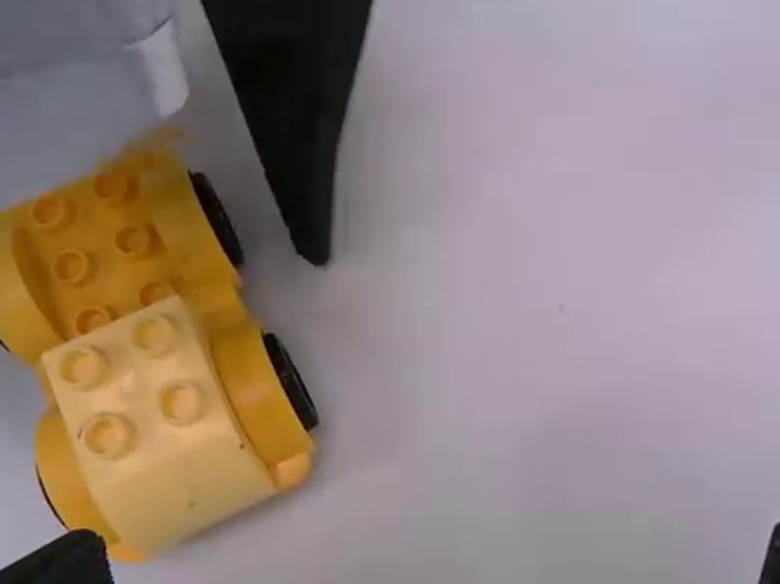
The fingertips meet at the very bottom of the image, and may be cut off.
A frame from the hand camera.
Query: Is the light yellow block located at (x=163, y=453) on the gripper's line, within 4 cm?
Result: no
